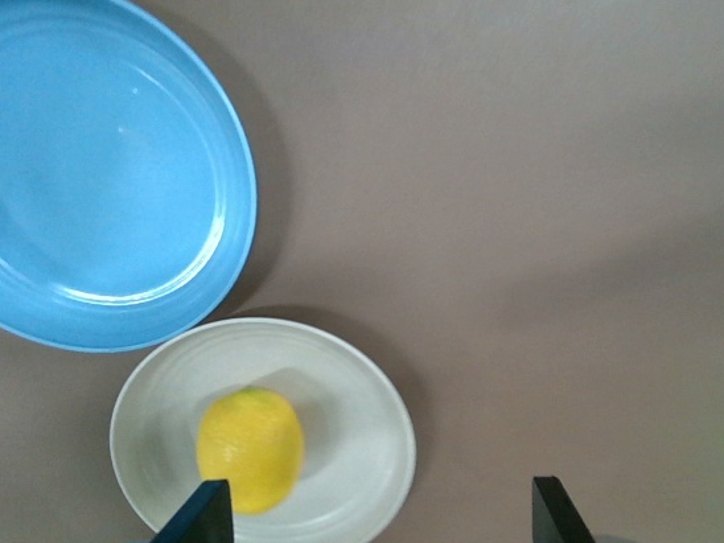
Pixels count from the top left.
How far is the lemon at <250, 443> from me, looking through this camera? Round it. Spell it out.
thirty centimetres
how wide the lemon at <250, 443> is? Round it. Spell it out.
six centimetres
